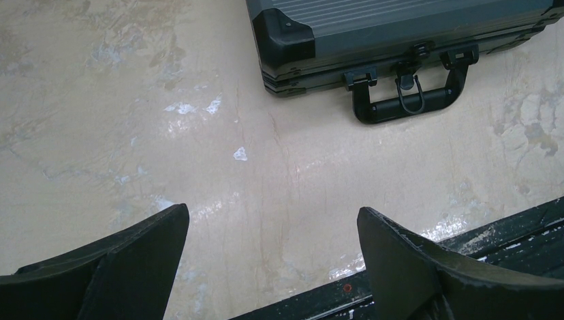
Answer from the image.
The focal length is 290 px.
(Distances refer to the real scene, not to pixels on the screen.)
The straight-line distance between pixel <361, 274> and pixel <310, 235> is 7.6 centimeters.
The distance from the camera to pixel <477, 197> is 35.7 centimeters.
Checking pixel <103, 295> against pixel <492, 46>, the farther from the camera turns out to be pixel <492, 46>.
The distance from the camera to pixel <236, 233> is 35.2 centimeters.
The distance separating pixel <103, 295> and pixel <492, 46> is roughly 43.5 centimeters.
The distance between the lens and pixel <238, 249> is 35.0 centimeters.
